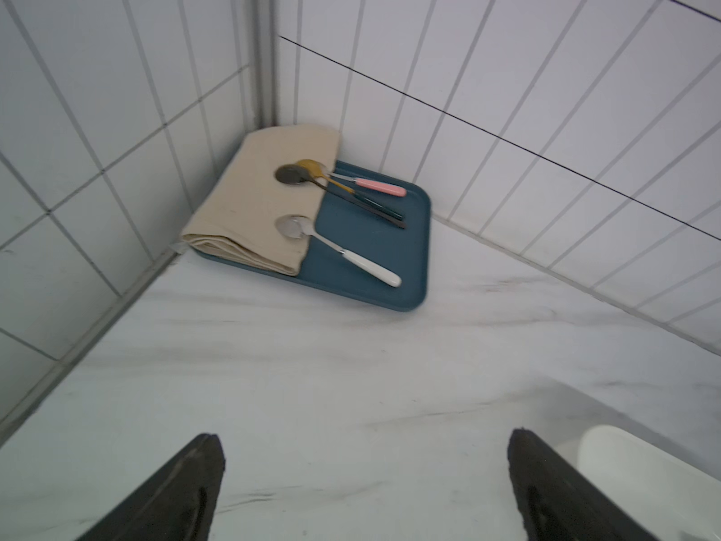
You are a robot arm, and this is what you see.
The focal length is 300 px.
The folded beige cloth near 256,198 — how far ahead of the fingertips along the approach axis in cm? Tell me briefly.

34 centimetres or so.

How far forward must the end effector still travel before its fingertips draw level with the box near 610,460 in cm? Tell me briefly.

Around 15 centimetres forward.

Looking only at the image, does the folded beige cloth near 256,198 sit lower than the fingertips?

No.

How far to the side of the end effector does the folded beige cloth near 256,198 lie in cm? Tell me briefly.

Roughly 13 centimetres left.

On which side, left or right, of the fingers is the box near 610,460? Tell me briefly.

Right, that's it.

